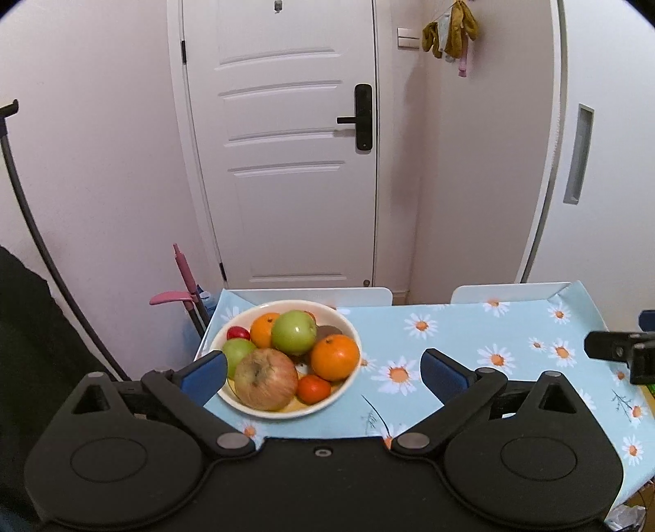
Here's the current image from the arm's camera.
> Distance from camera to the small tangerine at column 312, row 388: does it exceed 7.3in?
Yes
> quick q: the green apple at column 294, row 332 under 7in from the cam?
No
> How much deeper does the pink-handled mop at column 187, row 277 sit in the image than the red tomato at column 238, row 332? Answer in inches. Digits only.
7.2
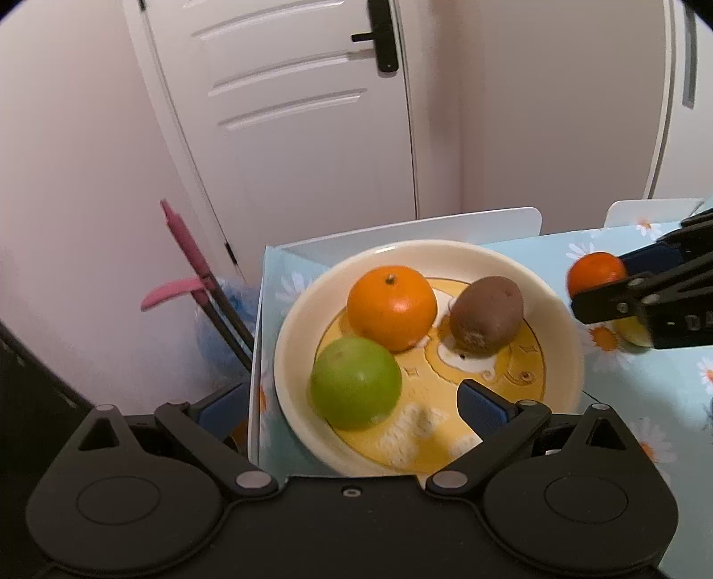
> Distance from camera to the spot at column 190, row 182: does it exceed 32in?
Yes
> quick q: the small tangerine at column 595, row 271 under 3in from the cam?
No
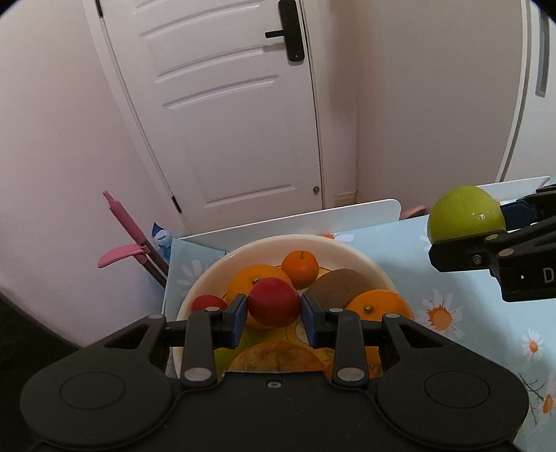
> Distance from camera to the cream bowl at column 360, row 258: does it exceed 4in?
Yes
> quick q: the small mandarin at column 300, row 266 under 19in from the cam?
Yes
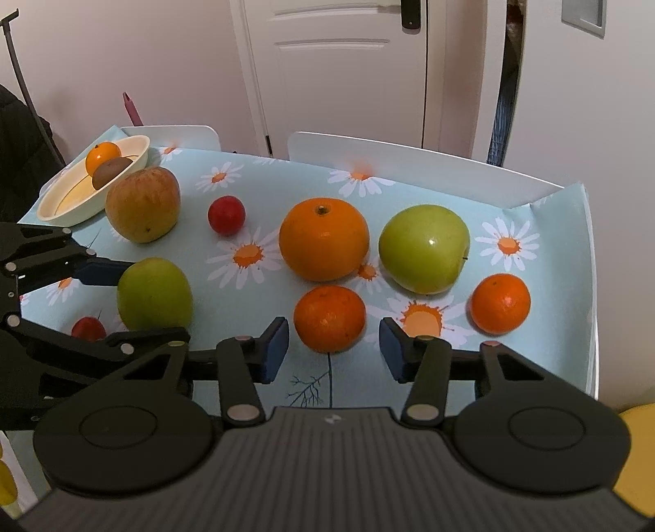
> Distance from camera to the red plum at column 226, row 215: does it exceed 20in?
No
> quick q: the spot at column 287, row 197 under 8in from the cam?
No
